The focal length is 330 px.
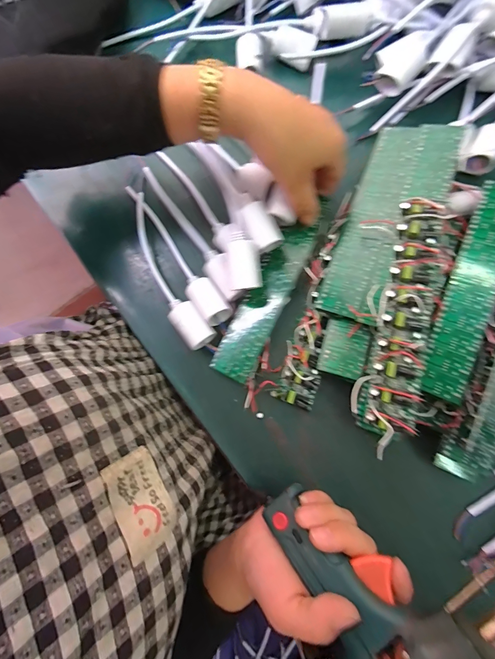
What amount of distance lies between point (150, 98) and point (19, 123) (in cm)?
10.5

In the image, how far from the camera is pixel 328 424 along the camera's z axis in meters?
0.319

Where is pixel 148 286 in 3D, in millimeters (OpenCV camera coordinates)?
(-106, -47, 346)

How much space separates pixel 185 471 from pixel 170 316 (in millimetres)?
138

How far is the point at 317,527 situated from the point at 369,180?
30.9 cm

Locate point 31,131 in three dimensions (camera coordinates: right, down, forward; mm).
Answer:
(-170, -157, 246)

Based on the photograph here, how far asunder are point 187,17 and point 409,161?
0.322 metres

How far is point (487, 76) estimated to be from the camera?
337 millimetres

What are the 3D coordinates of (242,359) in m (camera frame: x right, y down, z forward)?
(-0.005, 0.027, 0.317)

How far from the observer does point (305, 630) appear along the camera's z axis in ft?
0.731

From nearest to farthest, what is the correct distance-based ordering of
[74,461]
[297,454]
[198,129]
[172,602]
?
[74,461] → [172,602] → [198,129] → [297,454]

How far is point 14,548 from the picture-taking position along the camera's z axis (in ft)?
0.539

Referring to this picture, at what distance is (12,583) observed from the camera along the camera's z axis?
0.161m

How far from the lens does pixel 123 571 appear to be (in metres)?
0.200

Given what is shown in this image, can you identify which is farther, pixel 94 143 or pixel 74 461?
pixel 94 143

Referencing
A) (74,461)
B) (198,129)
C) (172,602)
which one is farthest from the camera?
(198,129)

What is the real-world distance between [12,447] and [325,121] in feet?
0.989

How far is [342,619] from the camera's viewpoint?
214mm

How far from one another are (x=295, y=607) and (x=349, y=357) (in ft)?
0.610

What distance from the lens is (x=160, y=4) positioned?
0.377m

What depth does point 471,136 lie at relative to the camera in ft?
1.091

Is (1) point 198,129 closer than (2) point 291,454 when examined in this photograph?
Yes
